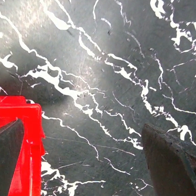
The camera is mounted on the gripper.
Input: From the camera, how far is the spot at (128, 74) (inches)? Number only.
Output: 10
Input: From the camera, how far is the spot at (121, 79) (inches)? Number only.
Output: 10
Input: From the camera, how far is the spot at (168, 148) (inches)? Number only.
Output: 4
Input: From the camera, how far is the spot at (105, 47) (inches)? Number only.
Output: 9
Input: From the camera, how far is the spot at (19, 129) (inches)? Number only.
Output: 5
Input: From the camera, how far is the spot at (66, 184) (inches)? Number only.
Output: 10
